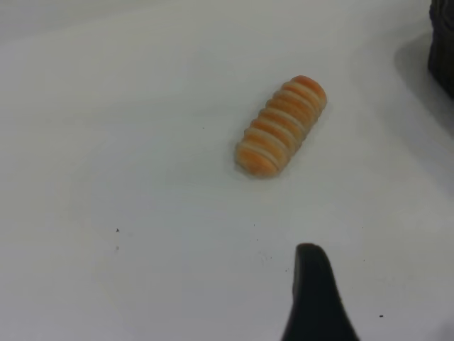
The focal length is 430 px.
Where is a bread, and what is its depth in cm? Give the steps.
Location: (280, 127)
Edges: (247, 172), (315, 82)
Size in pixels = sqrt((315 - 247)^2 + (172 - 82)^2) = 113 px
Physical size ≈ 14.3 cm
Distance = focal length * physical size / size in pixels = 430 * 14.3 / 113 = 54.4 cm
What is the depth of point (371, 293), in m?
0.471
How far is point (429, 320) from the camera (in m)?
0.461
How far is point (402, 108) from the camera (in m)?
0.574
